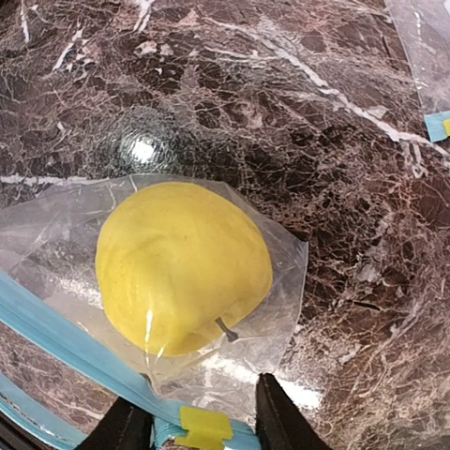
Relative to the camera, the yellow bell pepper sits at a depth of 4.3 inches.
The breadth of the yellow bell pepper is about 2.8 inches.
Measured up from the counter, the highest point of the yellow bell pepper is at 3.1 inches.
